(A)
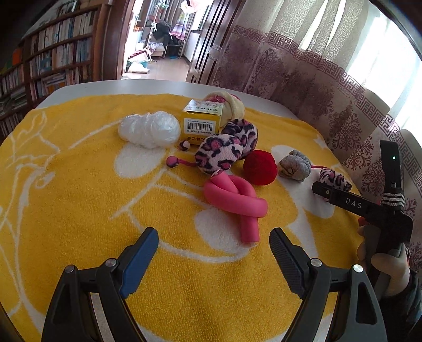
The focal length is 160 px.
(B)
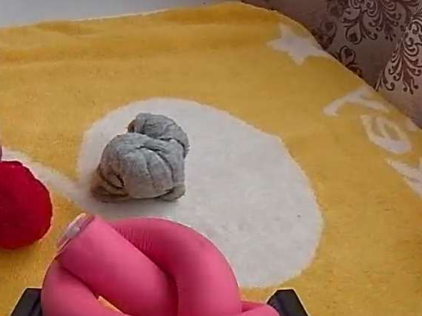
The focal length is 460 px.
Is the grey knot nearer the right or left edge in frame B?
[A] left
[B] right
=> A
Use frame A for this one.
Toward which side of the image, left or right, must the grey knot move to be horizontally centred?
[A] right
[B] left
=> B
